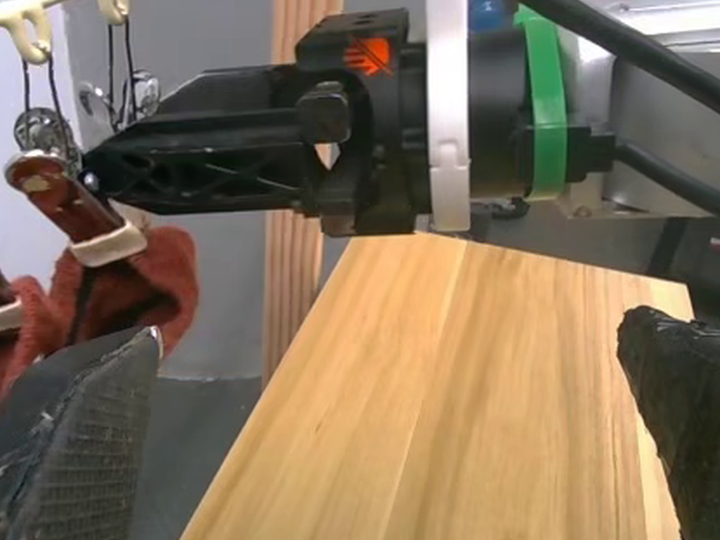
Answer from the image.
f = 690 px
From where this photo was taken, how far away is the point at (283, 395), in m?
Approximately 0.417 m.
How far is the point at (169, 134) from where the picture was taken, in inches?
Approximately 7.1 in.
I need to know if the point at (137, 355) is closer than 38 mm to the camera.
No.
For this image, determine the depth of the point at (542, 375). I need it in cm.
Approximately 44.2 cm.
